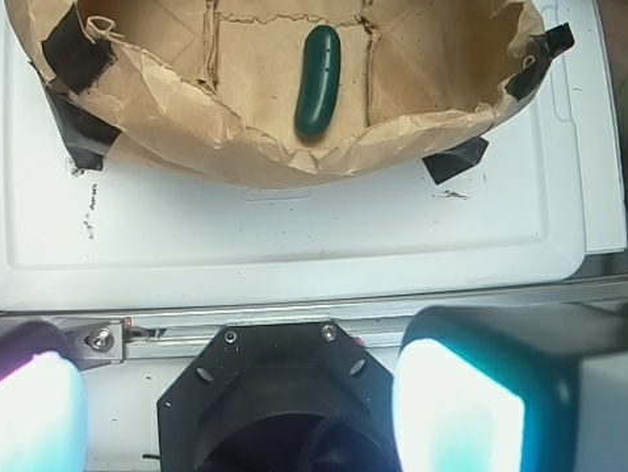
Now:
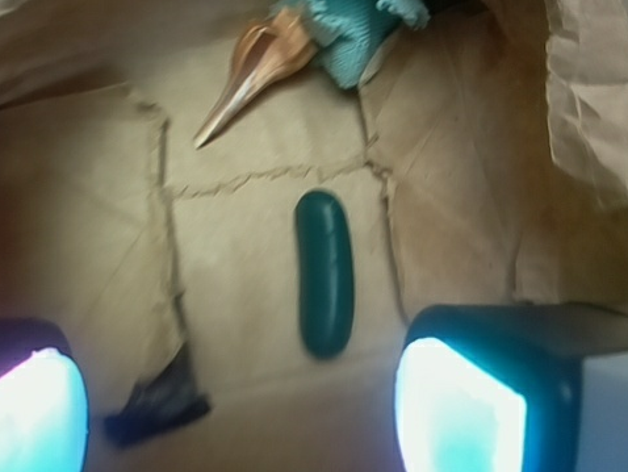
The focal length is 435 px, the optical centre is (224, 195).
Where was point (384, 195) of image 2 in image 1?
[369, 43]
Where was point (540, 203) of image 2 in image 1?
[477, 62]
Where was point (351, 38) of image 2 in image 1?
out of view
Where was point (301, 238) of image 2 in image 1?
[307, 57]
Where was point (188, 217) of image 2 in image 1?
[229, 35]
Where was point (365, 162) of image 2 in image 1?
[360, 20]
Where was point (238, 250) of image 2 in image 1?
[260, 63]
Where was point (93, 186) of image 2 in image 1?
[166, 1]
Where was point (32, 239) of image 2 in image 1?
[115, 31]
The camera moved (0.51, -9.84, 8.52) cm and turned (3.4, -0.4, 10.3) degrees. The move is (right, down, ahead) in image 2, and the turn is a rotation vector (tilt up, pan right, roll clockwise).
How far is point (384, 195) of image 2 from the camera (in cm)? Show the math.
Same point in image 1: (369, 43)
Lens distortion: small
Corrected for the turn = (369, 43) rotated by (-3.4, 0.4, -10.3) degrees = (343, 48)
Disparity in y = 48 - 195 = -147 px
Pixels from centre = 48 - 195 = -147 px
Depth = (focal length · move down - pixels from centre · move ahead) / disparity = (435 · (-9.84) - (-147) · 8.52) / (-147) = (-4280.4 - (-1252.44)) / (-147) = -3027.96 / (-147) = 20.6 cm
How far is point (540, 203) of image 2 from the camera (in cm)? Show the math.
Same point in image 1: (477, 62)
Lens distortion: too large to triangulate
Depth by eye ≈ 18.4 cm
